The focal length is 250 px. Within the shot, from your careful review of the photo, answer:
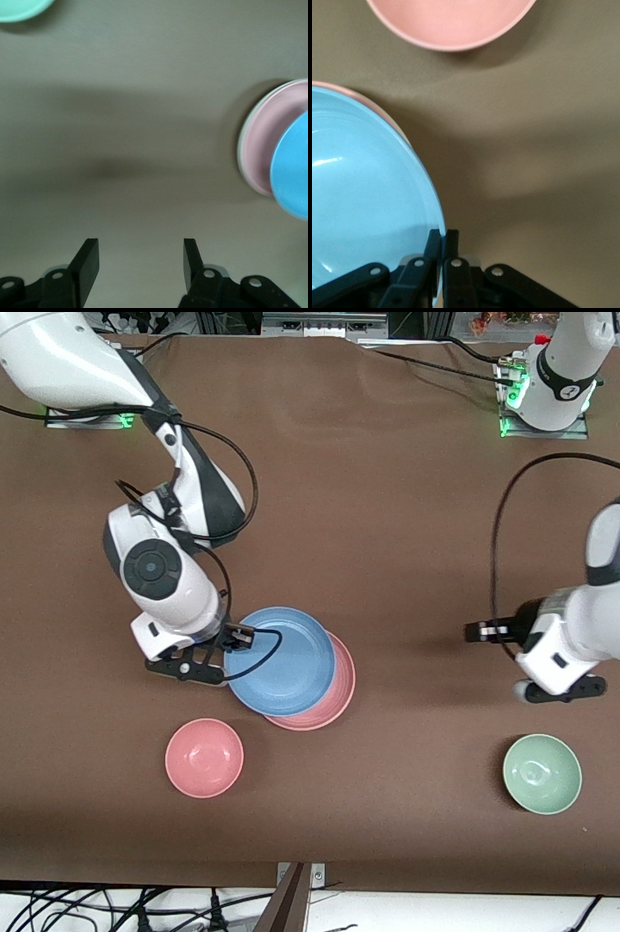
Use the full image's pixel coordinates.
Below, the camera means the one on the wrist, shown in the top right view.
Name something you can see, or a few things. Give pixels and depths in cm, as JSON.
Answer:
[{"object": "pink bowl", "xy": [447, 20], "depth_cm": 20.9}, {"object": "light blue plate", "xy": [332, 192], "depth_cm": 15.5}]

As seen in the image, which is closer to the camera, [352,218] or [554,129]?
[352,218]

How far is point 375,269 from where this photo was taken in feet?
0.36

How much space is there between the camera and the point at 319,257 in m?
0.16

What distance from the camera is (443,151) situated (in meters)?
0.24

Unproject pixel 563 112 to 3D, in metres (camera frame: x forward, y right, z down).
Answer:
(0.227, 0.089, -0.038)

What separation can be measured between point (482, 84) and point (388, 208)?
0.455ft

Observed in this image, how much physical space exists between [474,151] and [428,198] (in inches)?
3.97

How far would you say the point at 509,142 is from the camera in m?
0.23

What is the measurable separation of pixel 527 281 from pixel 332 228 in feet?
0.41

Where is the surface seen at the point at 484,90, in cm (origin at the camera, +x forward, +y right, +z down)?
(22.9, 1.7, -5.9)

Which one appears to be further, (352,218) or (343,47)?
(343,47)

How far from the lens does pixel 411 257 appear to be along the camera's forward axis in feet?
0.41

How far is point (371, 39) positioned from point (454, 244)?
0.20m

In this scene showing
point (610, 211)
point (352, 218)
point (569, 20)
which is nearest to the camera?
point (352, 218)

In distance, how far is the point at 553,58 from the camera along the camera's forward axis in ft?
0.72

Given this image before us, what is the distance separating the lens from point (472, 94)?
23.0 cm

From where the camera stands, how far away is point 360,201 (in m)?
0.15
